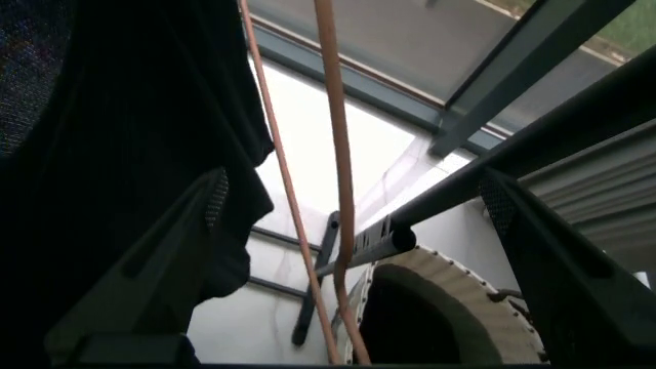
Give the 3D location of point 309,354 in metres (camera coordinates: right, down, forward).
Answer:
(-0.051, 0.498, 0.970)

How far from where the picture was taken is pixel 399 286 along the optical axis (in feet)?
3.02

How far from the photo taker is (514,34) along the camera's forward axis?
871mm

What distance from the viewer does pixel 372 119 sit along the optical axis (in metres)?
1.21

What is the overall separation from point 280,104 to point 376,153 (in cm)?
37.9

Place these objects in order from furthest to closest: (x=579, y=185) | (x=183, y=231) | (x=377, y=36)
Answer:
(x=377, y=36) > (x=579, y=185) > (x=183, y=231)

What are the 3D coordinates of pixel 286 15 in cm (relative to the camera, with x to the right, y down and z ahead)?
(-13.5, -56.9, 111.4)

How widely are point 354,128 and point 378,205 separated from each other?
0.944 feet

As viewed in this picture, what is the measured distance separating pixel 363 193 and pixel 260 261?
40.2 cm

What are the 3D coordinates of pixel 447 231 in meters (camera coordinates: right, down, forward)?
(0.419, 0.161, 1.148)

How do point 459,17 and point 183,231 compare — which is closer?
point 183,231

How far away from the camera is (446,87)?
1175 millimetres

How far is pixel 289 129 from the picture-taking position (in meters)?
1.14

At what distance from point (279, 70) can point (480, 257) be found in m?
0.97

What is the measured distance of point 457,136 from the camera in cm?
109.1

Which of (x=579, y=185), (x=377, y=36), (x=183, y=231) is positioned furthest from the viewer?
(x=377, y=36)

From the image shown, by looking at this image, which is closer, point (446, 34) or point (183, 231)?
point (183, 231)

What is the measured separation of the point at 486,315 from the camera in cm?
70.2

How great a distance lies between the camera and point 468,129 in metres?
1.04

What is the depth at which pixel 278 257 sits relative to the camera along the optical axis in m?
1.03

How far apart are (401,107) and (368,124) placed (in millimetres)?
131

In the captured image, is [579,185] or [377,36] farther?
[377,36]

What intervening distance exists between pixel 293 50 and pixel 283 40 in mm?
54
